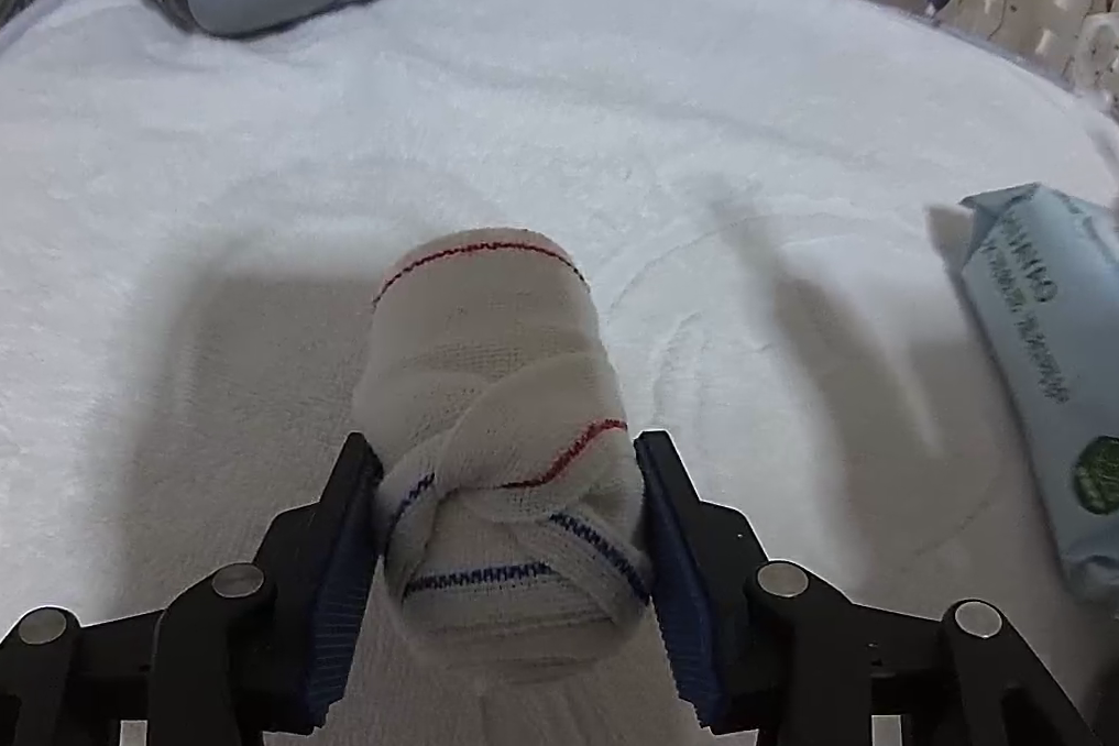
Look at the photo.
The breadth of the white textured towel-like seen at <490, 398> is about 3.7 cm.
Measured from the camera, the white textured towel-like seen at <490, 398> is 9.7 cm away.
